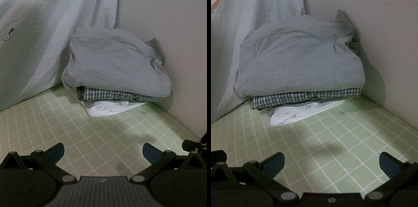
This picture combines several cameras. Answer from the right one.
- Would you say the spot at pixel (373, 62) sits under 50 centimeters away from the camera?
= yep
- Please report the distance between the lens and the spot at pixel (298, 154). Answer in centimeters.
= 33.3
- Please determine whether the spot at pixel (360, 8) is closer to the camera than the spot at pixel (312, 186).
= nope
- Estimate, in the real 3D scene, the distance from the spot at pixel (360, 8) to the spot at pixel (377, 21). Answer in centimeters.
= 5.8
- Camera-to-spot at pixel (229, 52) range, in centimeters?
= 42.4
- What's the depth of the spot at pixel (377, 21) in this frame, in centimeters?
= 28.3
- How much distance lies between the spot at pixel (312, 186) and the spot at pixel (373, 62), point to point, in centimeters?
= 32.5
